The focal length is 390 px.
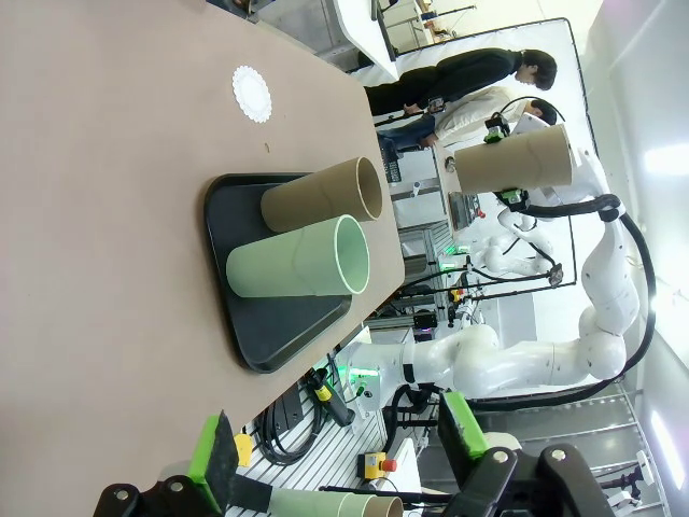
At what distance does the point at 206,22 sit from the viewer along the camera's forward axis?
452mm

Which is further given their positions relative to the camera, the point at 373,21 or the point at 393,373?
the point at 373,21

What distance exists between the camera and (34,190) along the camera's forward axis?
246 mm

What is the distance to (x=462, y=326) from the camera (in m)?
2.284

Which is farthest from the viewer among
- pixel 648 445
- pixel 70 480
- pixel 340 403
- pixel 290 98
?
pixel 648 445

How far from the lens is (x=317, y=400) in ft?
2.793

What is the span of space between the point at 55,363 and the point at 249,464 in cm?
47.8

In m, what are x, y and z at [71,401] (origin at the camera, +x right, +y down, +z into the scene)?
(-0.228, 0.114, 0.256)

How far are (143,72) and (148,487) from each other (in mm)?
433

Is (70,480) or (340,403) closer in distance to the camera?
(70,480)

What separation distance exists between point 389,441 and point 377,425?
0.319 feet

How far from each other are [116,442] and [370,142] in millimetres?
905

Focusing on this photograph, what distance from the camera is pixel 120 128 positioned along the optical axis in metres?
0.331

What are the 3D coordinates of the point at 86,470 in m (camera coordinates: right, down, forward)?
(-0.222, 0.177, 0.251)

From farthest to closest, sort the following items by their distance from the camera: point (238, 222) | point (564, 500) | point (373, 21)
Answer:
point (373, 21) > point (238, 222) > point (564, 500)

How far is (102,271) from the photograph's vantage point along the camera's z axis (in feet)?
1.004

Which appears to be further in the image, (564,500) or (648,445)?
(648,445)

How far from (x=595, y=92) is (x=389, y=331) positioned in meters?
2.724

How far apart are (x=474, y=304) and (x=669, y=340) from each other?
193.7 cm

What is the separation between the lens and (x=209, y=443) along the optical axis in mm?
105

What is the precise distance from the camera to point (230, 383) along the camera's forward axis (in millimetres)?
440

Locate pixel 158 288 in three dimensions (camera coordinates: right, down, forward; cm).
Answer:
(-18.8, 2.4, 36.5)

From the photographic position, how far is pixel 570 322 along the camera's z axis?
2313mm
